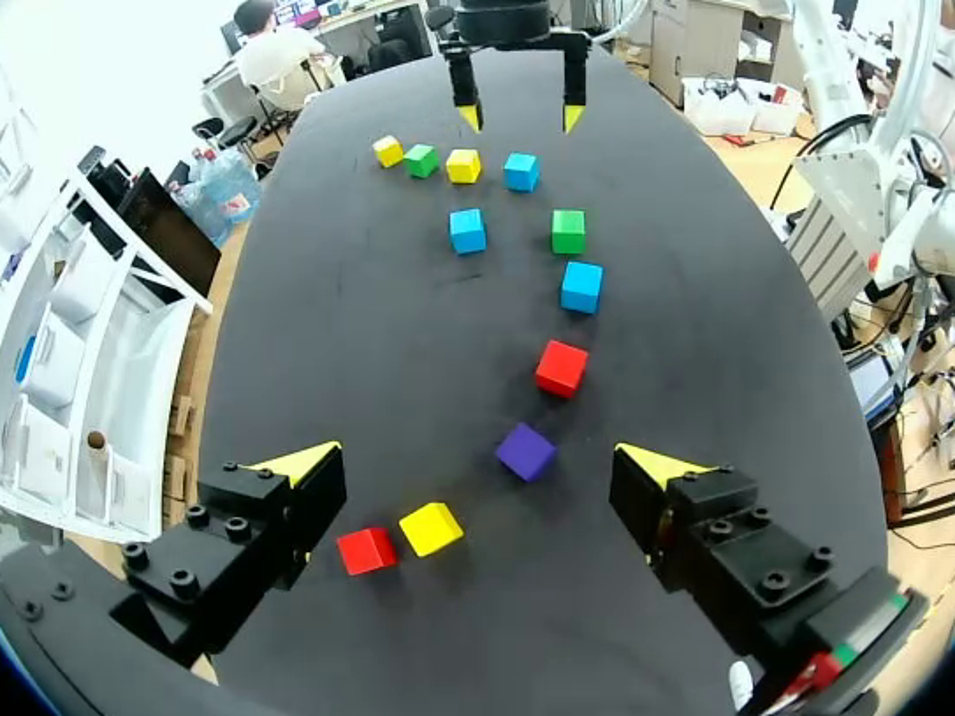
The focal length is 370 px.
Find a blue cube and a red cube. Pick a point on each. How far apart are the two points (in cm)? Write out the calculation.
Blue cube: at (583, 280), depth ≈ 29.7 cm
Red cube: at (561, 363), depth ≈ 26.4 cm
Offset in the image plane ≈ 6.9 cm
Depth offset = 29.7 - 26.4 = 3.3 cm
Total distance = √(offset in the image plane² + depth offset²) = √(6.9² + 3.3²) = 7.6 cm
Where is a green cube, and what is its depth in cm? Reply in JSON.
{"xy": [567, 219], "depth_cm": 33.3}
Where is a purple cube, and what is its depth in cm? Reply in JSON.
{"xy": [526, 454], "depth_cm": 23.4}
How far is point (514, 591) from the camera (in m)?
0.209
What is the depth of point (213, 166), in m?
1.566
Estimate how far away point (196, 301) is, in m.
1.403
